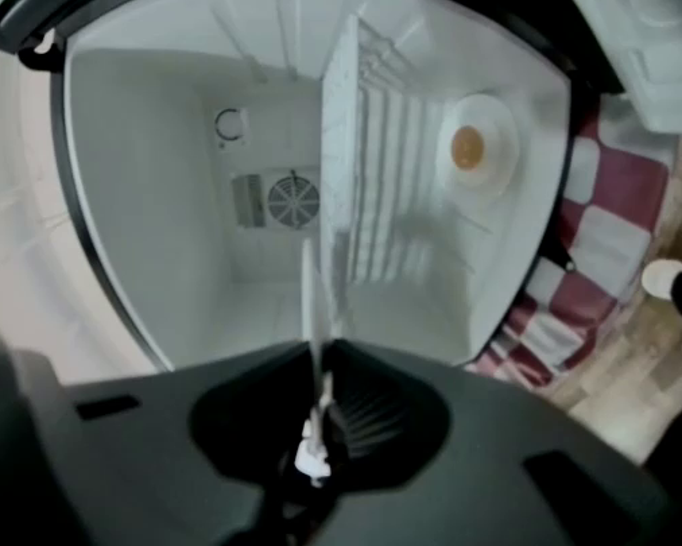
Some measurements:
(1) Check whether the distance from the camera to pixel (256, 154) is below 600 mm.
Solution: Yes
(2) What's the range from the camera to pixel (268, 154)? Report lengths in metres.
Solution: About 0.249 m from the camera.
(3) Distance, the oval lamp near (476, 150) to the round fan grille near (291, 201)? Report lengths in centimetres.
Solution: Estimated: 26.8 cm.
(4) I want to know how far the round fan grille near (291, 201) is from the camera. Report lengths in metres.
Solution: I'd say 0.290 m.
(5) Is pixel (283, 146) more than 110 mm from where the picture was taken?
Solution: Yes
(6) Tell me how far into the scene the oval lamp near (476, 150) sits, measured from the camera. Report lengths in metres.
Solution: It's about 0.205 m away.
